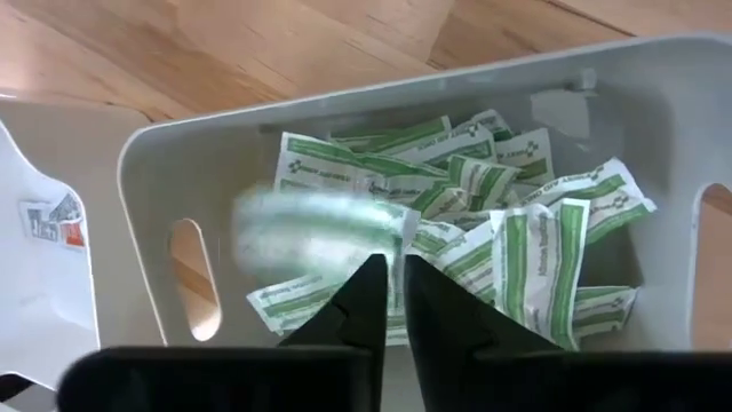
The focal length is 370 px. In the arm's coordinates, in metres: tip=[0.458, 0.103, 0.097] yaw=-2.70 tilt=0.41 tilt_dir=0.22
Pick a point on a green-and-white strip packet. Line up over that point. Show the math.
Green-and-white strip packet: at (540, 232)
Where the gripper would land: (428, 242)
Gap right in the image ≈ 0.037 m
Gap up in the image ≈ 0.006 m
Image right, in the arm's axes = (cos(yaw), sin(yaw)) = (cos(-2.70), sin(-2.70)) = (-0.904, -0.427)
Image up, in the arm's axes = (-sin(yaw), cos(yaw)) = (0.427, -0.904)
Move = gap right · image right + gap up · image up = 0.037 · (-0.904, -0.427) + 0.006 · (0.427, -0.904) = (-0.031, -0.021) m
New position = tip + move = (0.458, 0.103) + (-0.031, -0.021) = (0.427, 0.082) m
Distance to move = √((-0.031)² + (-0.021)²) = 0.037 m
Already lined up (within 0.02 m)? 0.037 ≥ 0.02, so no
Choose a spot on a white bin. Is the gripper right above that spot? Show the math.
White bin: at (195, 159)
Where the gripper would land: (428, 242)
Gap right in the image ≈ -0.099 m
Gap up in the image ≈ 0.028 m
Image right, in the arm's axes = (cos(yaw), sin(yaw)) = (cos(-2.70), sin(-2.70)) = (-0.904, -0.427)
Image up, in the arm's axes = (-sin(yaw), cos(yaw)) = (0.427, -0.904)
Move = gap right · image right + gap up · image up = -0.099 · (-0.904, -0.427) + 0.028 · (0.427, -0.904) = (0.101, 0.017) m
New position = tip + move = (0.458, 0.103) + (0.101, 0.017) = (0.559, 0.120) m
Distance to move = √(0.101² + 0.017²) = 0.102 m
Lined up (within 0.02 m)? 0.102 ≥ 0.02, so no
